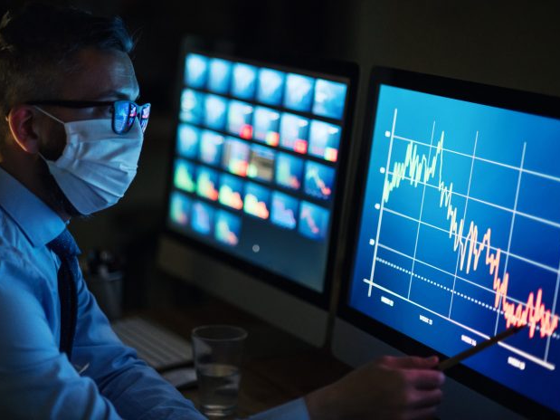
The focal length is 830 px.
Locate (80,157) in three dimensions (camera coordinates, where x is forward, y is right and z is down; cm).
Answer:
(121, -29, -8)

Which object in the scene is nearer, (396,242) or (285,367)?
(396,242)

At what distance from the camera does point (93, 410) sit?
1.04 m

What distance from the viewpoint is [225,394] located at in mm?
1434

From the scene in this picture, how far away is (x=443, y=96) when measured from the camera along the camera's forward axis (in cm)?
121

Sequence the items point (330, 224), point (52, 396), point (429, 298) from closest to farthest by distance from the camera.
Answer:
point (52, 396) < point (429, 298) < point (330, 224)

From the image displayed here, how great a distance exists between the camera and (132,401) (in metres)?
1.31

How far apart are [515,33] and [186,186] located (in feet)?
2.48

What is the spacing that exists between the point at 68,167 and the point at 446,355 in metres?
0.62

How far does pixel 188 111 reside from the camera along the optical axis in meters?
1.80

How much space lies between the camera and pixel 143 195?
3069 mm

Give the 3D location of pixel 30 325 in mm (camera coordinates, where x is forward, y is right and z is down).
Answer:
(1030, -310, 143)

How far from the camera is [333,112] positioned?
148 centimetres

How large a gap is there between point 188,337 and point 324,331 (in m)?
0.37

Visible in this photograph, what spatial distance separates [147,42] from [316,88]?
5.54 feet

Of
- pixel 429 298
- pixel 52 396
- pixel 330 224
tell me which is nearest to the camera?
pixel 52 396

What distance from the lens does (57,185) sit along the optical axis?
1.21 m

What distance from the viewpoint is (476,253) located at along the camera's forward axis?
1.16m

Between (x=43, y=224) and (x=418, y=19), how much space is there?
873 mm

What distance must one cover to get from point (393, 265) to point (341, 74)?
0.37 meters

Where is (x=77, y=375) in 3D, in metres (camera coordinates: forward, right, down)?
(1.07, -0.26, 0.21)

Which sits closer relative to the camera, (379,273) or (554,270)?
(554,270)

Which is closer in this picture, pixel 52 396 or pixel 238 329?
pixel 52 396
